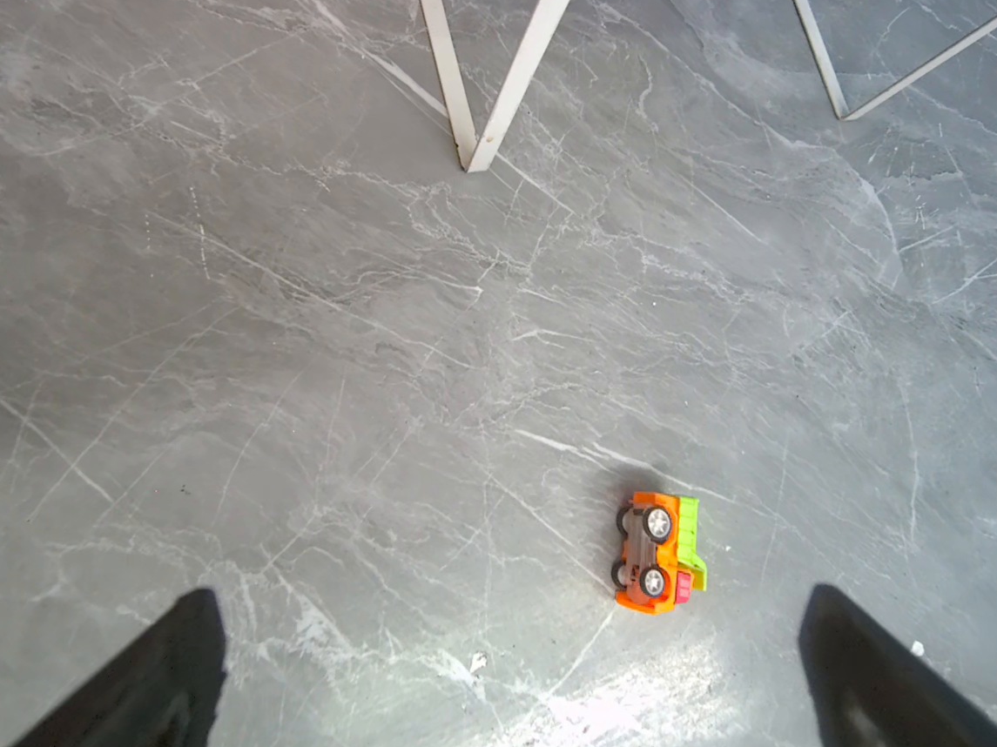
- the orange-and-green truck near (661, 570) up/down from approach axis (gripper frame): down: 12.9 centimeters
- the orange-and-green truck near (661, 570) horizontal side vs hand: right
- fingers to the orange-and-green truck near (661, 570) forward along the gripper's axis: 11.3 centimeters
